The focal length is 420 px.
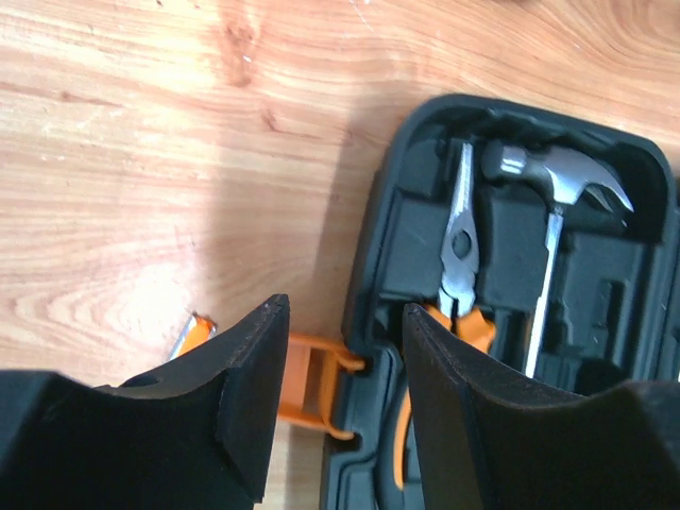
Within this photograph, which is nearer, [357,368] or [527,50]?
[357,368]

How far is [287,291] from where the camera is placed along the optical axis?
182 millimetres

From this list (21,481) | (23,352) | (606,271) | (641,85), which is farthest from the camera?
(641,85)

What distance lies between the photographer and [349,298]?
6.78 inches

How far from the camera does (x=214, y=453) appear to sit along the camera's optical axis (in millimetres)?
70

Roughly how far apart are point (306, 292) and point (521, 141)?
117mm

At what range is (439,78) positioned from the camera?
192 millimetres

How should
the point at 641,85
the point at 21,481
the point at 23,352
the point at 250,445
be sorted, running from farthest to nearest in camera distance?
the point at 641,85, the point at 23,352, the point at 250,445, the point at 21,481

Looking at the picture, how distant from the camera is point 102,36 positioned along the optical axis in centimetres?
15.6

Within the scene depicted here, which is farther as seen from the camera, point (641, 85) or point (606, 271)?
point (641, 85)

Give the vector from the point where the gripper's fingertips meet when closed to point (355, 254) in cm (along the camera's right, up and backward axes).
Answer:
(0.5, 2.0, -2.7)

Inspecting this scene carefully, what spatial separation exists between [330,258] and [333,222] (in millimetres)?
16

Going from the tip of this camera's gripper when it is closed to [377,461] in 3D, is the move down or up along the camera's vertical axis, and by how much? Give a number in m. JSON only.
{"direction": "down", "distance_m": 0.066}

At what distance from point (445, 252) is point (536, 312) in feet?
0.175

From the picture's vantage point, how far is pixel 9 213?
0.153 m

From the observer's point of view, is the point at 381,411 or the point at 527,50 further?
the point at 527,50

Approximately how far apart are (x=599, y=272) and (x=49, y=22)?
0.249m

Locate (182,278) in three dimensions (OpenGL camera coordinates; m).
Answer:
(-0.068, -0.008, -0.170)

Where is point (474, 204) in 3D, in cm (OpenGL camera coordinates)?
(5.5, 2.4, -18.0)

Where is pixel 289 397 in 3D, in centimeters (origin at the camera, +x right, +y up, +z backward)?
(-2.5, -6.1, -18.3)

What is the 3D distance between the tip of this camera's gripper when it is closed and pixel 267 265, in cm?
4.7

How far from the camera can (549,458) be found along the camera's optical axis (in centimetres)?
4.8

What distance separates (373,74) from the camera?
0.184 m

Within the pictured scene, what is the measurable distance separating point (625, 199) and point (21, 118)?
25.8 cm

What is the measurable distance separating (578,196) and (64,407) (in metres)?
0.205

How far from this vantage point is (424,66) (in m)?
0.190

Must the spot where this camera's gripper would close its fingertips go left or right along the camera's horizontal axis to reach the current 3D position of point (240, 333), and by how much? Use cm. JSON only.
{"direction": "left", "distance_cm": 2.6}
